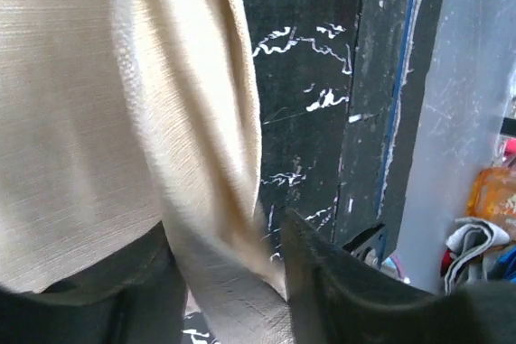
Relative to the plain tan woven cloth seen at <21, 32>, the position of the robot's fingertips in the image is lower.
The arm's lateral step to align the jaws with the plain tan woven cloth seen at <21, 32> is 2 inches to the left.
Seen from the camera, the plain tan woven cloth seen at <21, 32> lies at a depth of 4 inches.
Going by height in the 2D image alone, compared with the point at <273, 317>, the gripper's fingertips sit higher.
